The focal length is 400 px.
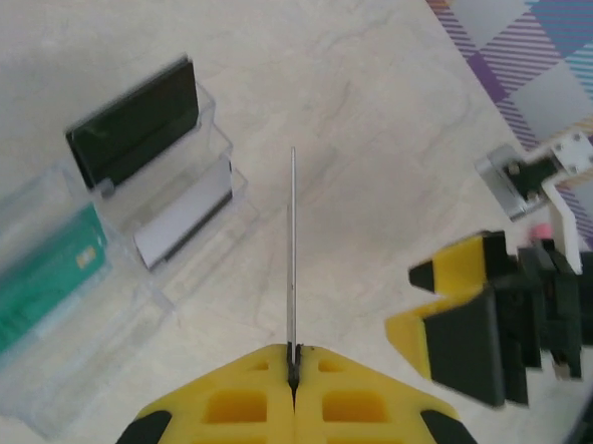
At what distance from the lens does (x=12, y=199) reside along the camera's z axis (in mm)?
270

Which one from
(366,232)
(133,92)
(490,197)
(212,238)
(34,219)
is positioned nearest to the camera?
(133,92)

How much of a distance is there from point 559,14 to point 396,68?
0.252m

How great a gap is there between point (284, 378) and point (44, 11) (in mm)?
386

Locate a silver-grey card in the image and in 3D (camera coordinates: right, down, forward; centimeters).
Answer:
(193, 208), at (-7.0, -0.9, 26.6)

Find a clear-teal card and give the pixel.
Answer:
(37, 284)

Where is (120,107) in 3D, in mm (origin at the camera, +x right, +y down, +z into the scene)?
(-92, -60, 203)

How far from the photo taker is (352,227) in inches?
15.49

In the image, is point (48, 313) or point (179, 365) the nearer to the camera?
point (48, 313)

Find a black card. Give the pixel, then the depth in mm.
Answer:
(137,123), 218 mm

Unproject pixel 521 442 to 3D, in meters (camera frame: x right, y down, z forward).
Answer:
(0.229, 0.225, 0.400)

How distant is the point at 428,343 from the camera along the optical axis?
8.11 inches

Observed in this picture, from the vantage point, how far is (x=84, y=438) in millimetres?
248

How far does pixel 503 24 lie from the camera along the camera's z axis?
0.595 metres

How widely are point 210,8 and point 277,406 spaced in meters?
0.429

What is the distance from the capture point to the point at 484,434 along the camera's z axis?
15.09 inches

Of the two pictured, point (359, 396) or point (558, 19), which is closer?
point (359, 396)

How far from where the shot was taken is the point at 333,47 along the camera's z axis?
465 mm

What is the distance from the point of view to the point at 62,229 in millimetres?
193

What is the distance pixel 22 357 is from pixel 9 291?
9.1cm
